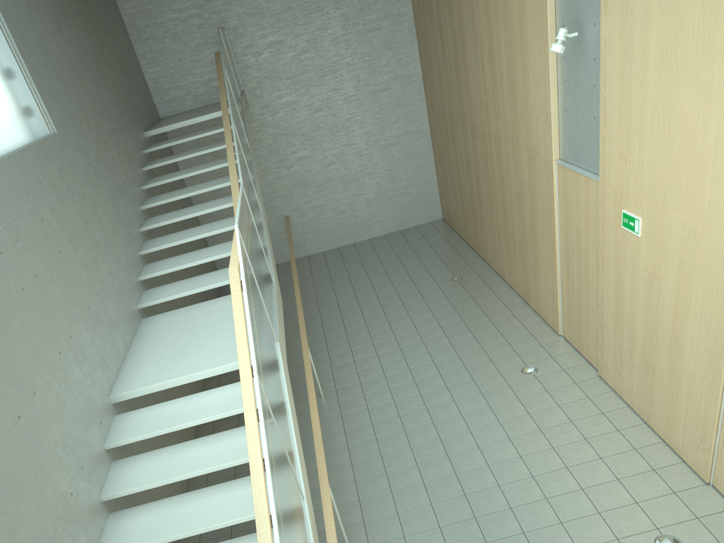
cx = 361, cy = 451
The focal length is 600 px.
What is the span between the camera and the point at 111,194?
22.3 feet

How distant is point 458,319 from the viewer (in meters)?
8.45

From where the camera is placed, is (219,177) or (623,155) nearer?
(623,155)

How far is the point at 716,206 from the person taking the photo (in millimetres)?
3944

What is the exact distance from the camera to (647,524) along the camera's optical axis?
4.79 metres

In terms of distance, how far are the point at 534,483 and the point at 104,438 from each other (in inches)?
147

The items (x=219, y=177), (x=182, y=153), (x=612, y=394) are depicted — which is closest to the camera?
(x=612, y=394)

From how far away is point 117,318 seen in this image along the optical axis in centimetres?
592

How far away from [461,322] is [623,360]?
2.87 meters

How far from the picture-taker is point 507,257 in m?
8.69

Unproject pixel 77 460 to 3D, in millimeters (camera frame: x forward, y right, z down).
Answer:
(4381, -2075, 68)

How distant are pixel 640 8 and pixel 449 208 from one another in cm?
743

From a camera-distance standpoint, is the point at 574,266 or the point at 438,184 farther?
the point at 438,184

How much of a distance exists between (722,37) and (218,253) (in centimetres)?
511

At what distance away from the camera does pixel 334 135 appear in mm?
11123

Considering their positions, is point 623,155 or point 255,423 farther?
point 623,155

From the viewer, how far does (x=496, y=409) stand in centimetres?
652

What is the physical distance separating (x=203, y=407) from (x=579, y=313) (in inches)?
169

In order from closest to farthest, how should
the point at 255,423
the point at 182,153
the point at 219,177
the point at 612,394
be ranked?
1. the point at 255,423
2. the point at 612,394
3. the point at 182,153
4. the point at 219,177

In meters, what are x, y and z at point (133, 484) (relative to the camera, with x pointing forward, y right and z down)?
(4.59, -1.74, 0.26)

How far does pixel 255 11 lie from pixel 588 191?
24.5 ft

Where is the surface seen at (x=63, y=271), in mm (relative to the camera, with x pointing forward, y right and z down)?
(4993, -2483, -1492)

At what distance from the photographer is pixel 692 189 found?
414 cm
